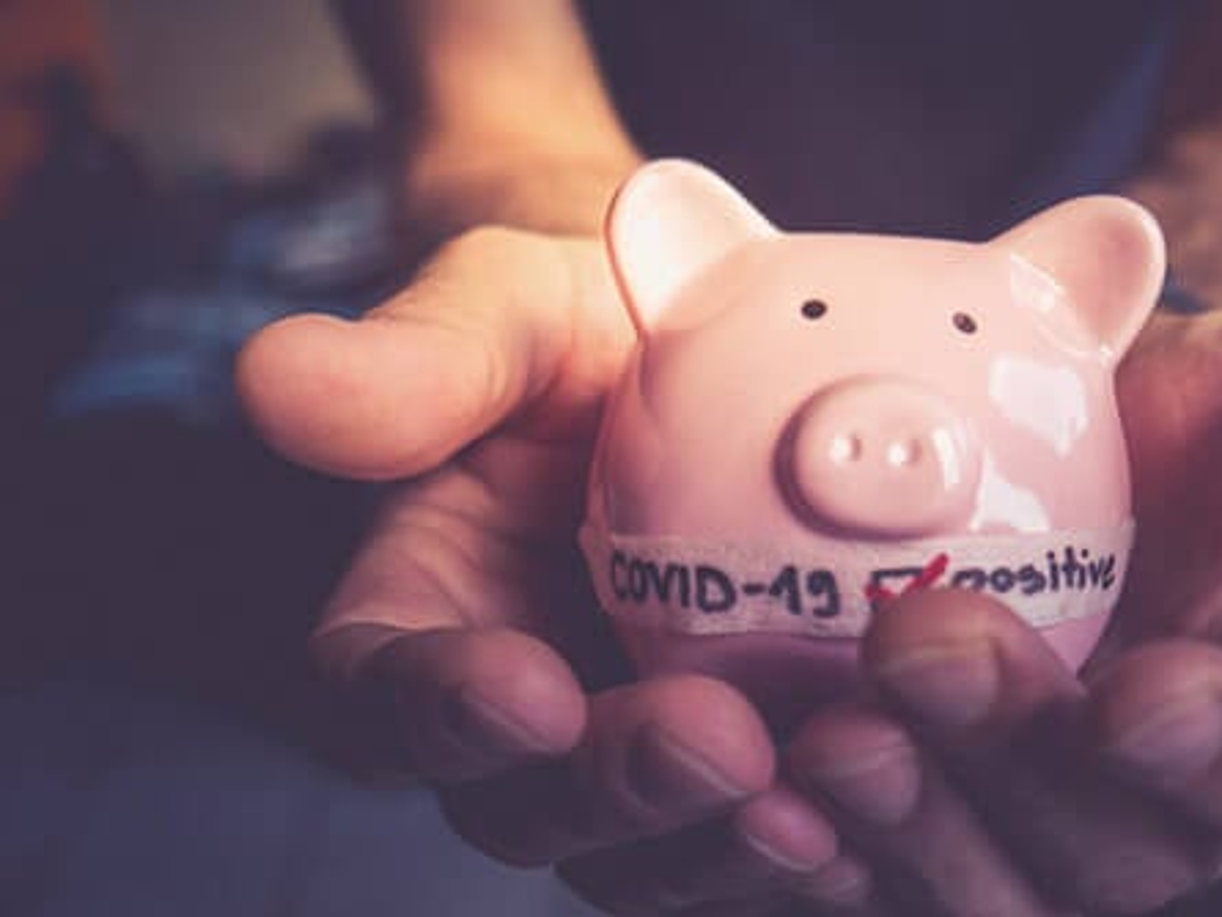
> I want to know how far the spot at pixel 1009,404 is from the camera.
0.245 m
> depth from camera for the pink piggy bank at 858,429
0.231 m
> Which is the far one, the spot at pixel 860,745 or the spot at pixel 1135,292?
The spot at pixel 1135,292
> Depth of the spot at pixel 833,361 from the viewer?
0.243 m
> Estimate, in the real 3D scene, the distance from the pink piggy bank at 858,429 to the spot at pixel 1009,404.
0.028 m
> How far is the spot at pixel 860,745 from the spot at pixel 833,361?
0.061 m
